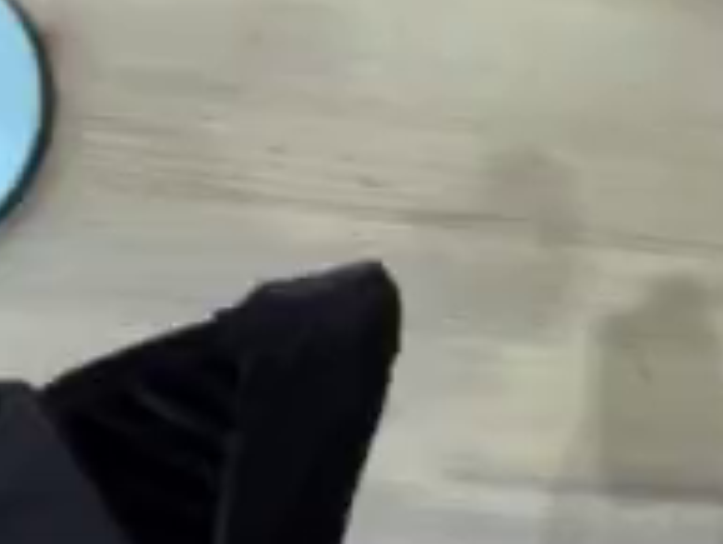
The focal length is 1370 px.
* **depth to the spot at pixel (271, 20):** 20.6 inches
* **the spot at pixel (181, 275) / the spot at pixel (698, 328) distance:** 7.4 inches
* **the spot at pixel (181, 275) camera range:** 20.7 inches
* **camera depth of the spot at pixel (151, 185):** 20.8 inches
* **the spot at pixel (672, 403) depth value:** 19.2 inches
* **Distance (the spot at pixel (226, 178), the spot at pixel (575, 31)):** 5.4 inches
